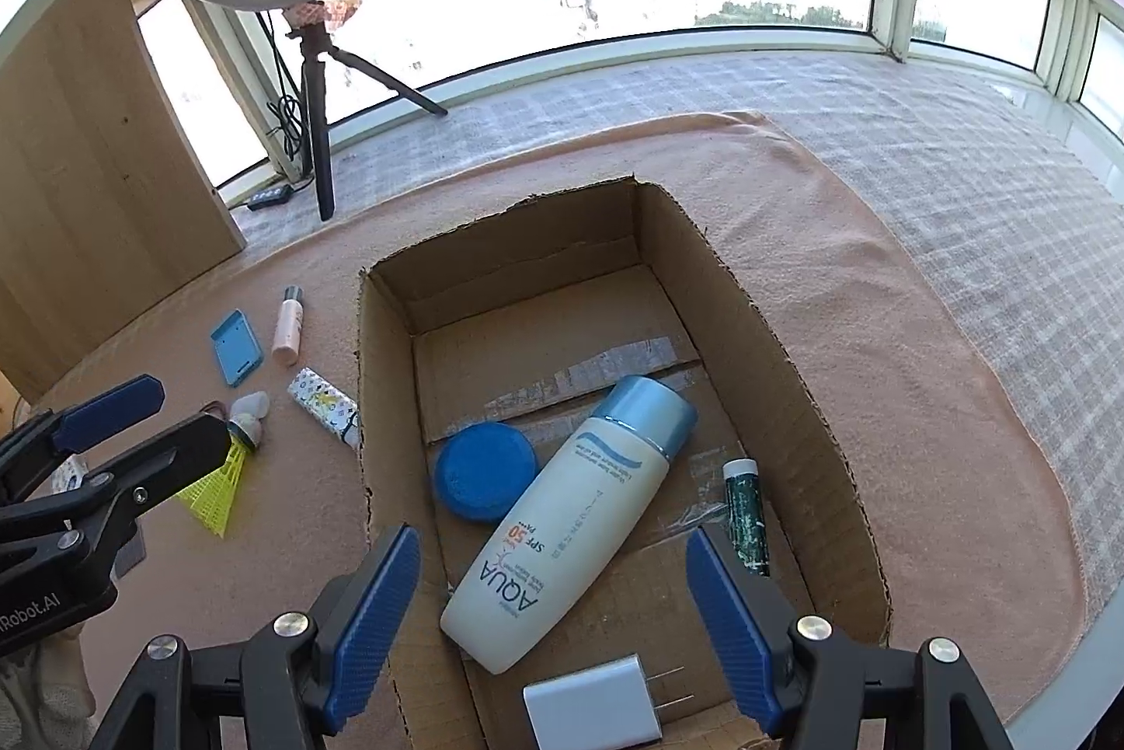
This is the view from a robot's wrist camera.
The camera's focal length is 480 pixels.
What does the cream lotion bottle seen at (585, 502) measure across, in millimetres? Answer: 44 millimetres
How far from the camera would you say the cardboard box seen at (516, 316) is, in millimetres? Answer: 276 millimetres
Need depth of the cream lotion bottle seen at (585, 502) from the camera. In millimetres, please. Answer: 186 millimetres
